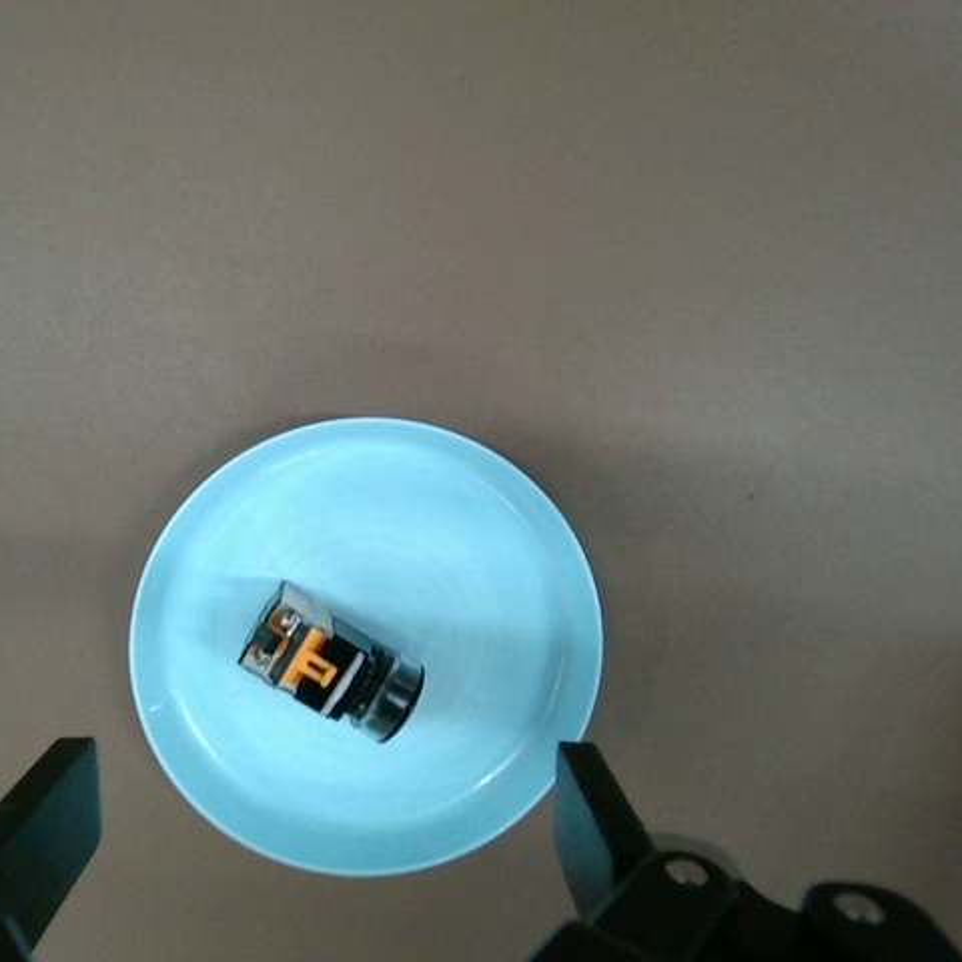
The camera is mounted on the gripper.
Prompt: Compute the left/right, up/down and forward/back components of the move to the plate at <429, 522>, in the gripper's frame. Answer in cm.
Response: 3.2 right, 3.6 up, 15.4 forward

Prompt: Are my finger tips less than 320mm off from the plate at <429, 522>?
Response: Yes.

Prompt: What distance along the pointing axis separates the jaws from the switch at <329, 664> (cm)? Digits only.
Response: 12.3

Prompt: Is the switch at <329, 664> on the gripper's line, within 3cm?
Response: Yes.

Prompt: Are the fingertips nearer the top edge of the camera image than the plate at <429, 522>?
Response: No.

